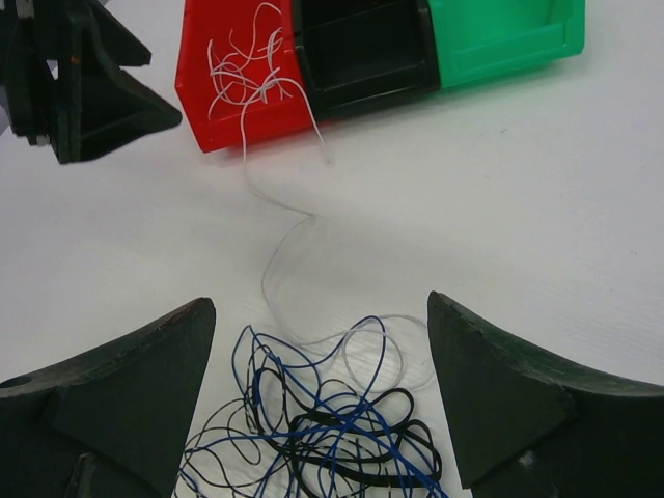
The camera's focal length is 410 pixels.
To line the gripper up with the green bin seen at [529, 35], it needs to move one hundred seventy-two millimetres right.
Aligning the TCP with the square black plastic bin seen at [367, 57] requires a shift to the right.
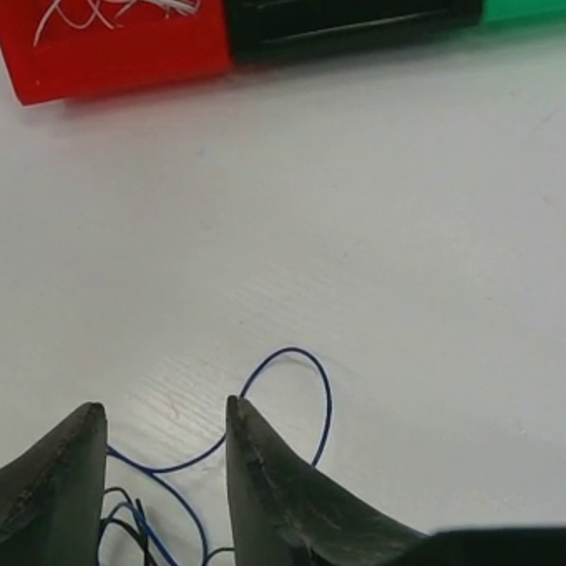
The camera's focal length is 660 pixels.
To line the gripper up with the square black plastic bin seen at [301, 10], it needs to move sixty-two millimetres right.
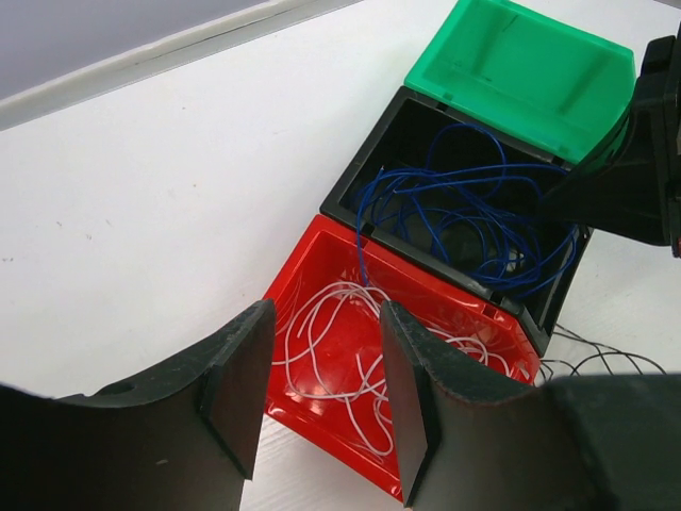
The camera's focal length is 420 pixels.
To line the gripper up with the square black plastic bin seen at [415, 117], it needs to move sixty millimetres right.
